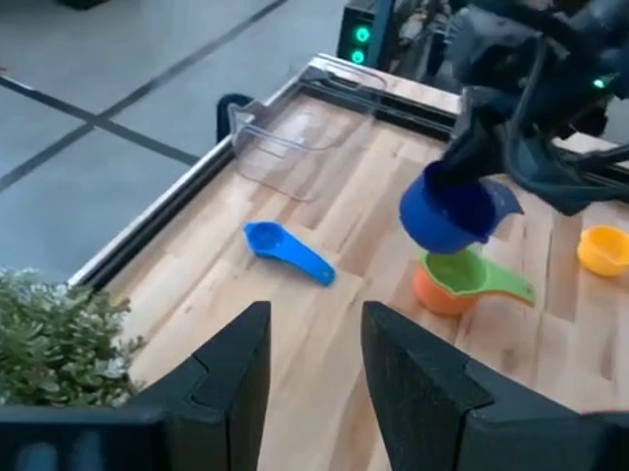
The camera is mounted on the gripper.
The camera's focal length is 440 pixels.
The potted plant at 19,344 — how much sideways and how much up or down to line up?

left by 166 mm and down by 87 mm

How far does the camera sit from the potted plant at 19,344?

257 mm

